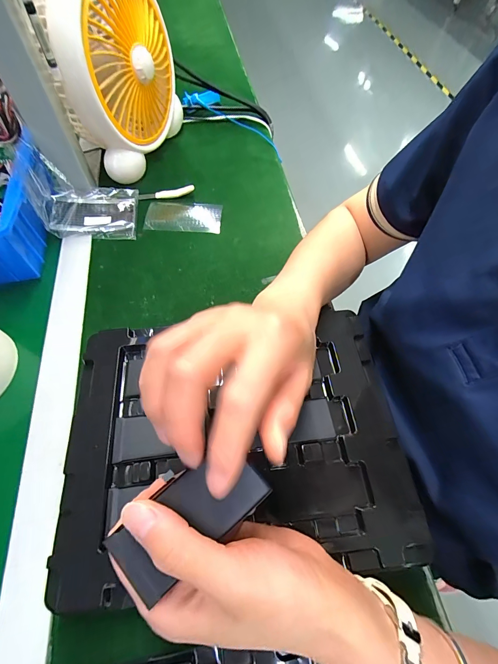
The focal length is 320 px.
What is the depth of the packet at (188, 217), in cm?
46.9
